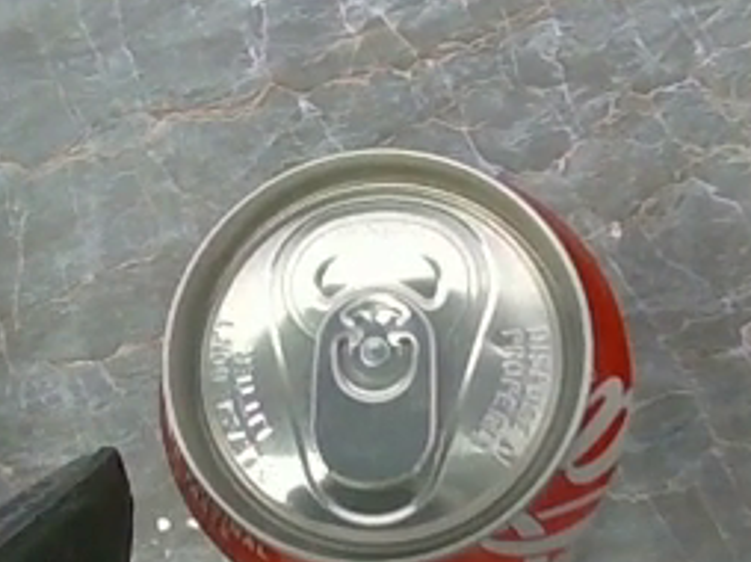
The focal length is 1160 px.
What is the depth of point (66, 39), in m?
0.28
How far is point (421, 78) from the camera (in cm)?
27.6
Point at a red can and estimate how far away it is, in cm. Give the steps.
Location: (400, 371)
Endpoints: (164, 384), (631, 384)
Size in the image = 631 - 164 = 467 px
Physical size: about 6.0 cm
Depth = focal length * physical size / size in the image = 1160 * 6.0 / 467 = 14.9 cm
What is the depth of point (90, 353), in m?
0.27
